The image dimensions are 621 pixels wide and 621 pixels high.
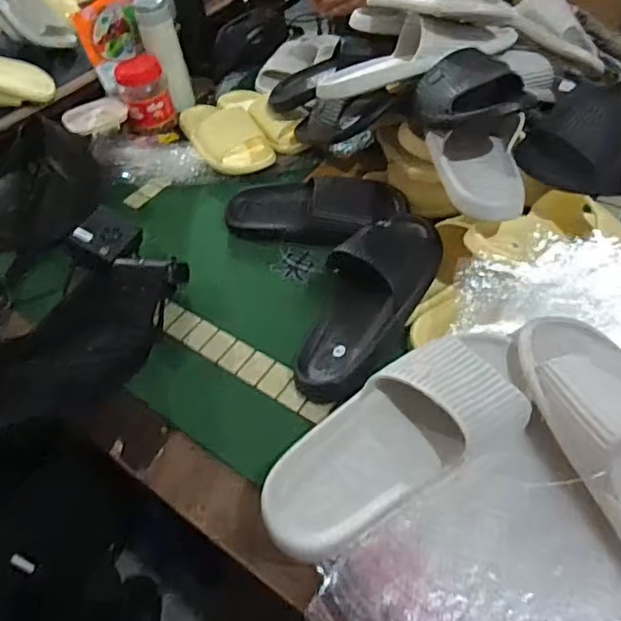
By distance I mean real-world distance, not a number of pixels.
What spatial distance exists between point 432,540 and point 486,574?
0.04 meters

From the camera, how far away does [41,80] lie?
0.94 meters

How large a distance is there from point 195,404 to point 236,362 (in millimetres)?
65

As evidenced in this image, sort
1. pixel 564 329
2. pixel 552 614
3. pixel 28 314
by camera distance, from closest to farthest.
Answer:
pixel 552 614
pixel 564 329
pixel 28 314

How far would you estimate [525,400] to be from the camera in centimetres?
51.6

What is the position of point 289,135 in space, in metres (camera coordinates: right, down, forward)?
(-0.036, -0.310, 0.928)

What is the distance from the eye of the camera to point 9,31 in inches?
40.81

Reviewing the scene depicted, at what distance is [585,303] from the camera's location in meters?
0.57

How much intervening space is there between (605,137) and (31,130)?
0.83 meters

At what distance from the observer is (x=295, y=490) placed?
493 millimetres

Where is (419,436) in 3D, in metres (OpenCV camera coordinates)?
(0.097, 0.104, 0.521)

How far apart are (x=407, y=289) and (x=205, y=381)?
0.26m

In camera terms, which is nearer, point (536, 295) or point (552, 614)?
point (552, 614)

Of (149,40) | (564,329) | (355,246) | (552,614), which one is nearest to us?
(552,614)

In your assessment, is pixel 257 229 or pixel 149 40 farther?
pixel 149 40

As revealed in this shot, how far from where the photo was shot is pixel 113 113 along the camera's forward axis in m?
0.99

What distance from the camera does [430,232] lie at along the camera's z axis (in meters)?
0.69

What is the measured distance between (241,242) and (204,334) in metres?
0.16

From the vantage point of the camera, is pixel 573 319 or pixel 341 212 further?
pixel 341 212

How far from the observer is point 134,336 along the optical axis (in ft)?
2.32

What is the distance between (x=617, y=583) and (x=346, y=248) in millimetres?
387

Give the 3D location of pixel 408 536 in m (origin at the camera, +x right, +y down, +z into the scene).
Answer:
(0.080, 0.174, 0.490)

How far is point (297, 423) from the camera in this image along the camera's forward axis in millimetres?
626
